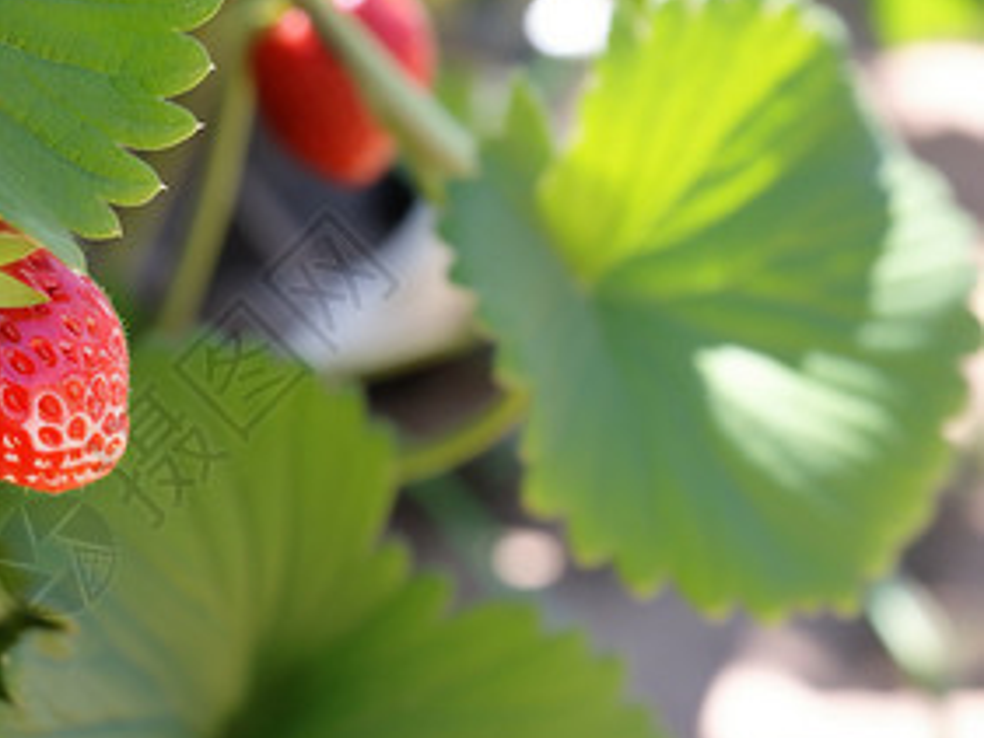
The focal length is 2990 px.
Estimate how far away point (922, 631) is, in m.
0.53
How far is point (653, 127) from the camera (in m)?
0.42
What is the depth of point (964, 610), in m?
0.55
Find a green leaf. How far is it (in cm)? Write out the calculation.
Position in the image: (726, 309)
Endpoints: (670, 1), (775, 610)
Size in pixels = sqrt((775 - 670)**2 + (610 - 1)**2) = 618 px
Actual size ~ 8.7 cm
Distance from the camera = focal length * actual size / size in pixels = 2990 * 8.7 / 618 = 42.1 cm
